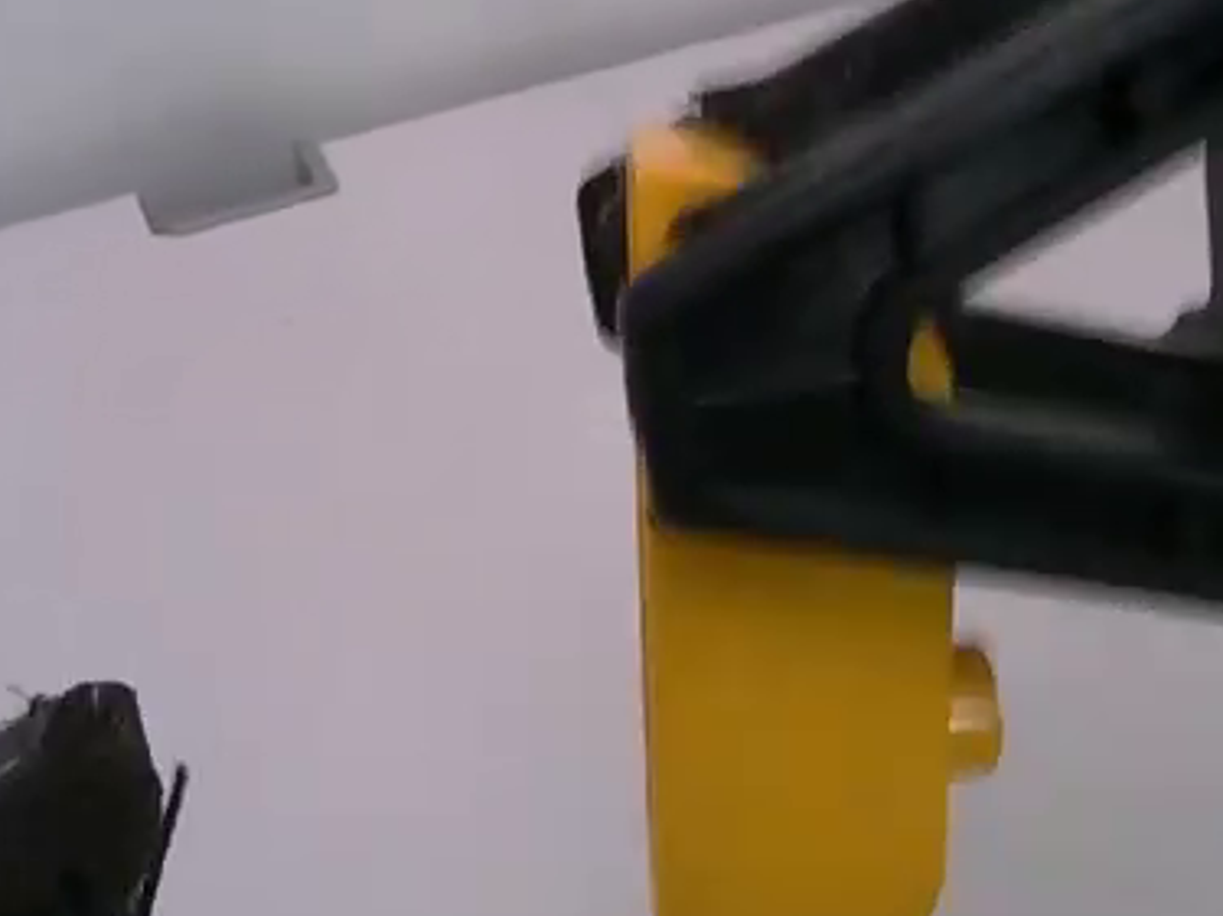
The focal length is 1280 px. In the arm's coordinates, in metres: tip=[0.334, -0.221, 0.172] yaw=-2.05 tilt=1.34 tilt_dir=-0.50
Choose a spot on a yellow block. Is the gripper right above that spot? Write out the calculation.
Yellow block: at (800, 813)
Where the gripper would land: (771, 761)
Error right in the picture ~ 0.002 m
Error up in the picture ~ -0.007 m
Picture right, in the arm's axes = (cos(yaw), sin(yaw)) = (cos(-2.05), sin(-2.05)) = (-0.461, -0.887)
Picture up, in the arm's axes = (-sin(yaw), cos(yaw)) = (0.887, -0.461)
Move = error right * picture right + error up * picture up = 0.002 * (-0.461, -0.887) + (-0.007) * (0.887, -0.461) = (-0.007, 0.001) m
Goal = tip + move = (0.334, -0.221) + (-0.007, 0.001) = (0.327, -0.220) m
Distance to move = sqrt((-0.007)**2 + 0.001**2) = 0.007 m
Lined up (within 0.02 m)? 0.007 < 0.02, so yes
